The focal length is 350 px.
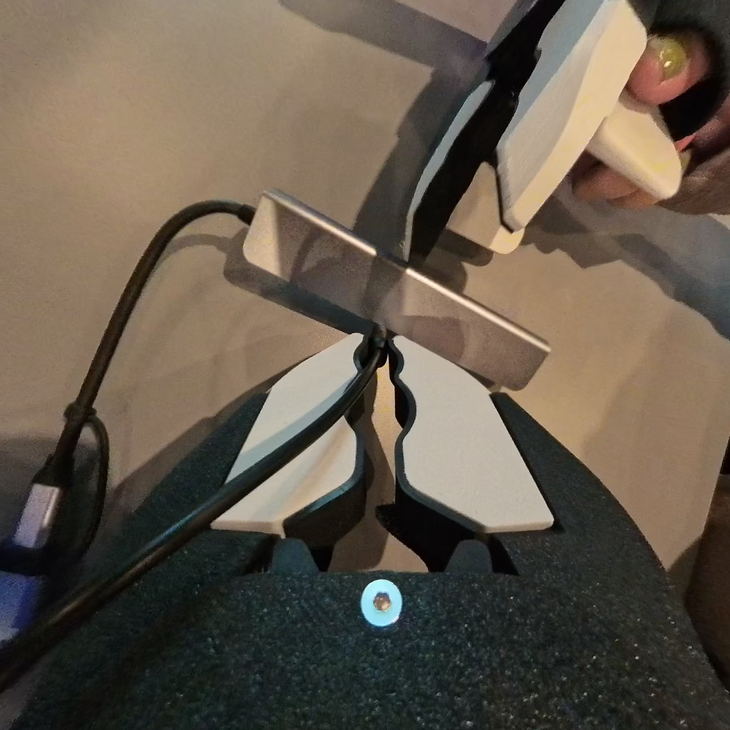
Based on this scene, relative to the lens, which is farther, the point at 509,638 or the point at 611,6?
the point at 611,6

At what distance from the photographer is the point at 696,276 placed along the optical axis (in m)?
0.235

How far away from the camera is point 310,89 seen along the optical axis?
6.63 inches

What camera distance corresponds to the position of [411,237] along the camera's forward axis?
14.2 cm

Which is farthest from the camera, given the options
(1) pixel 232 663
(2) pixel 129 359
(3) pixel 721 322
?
(3) pixel 721 322

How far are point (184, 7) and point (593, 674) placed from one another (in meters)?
0.249

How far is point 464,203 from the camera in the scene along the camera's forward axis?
0.158 metres

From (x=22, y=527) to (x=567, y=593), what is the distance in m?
0.149

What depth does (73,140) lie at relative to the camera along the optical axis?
0.449ft

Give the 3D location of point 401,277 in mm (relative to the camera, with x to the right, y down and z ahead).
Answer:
(16, -35, 140)

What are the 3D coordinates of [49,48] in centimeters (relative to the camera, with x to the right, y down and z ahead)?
(-12.0, -12.0, 13.9)

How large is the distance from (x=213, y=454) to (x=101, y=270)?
0.101 meters

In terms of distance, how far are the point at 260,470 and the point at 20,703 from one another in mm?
124

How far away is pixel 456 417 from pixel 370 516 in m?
0.085

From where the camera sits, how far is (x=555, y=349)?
7.47 inches

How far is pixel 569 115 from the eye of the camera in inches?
3.29

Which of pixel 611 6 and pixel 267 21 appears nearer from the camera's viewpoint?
pixel 611 6

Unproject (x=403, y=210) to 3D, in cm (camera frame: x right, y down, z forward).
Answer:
(2.0, -7.8, 17.4)

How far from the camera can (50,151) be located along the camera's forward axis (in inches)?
5.29

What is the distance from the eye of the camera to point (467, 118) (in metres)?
0.144

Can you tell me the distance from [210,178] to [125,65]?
0.053m

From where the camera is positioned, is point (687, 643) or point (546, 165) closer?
point (687, 643)

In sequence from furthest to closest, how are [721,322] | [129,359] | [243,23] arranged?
[721,322] → [243,23] → [129,359]
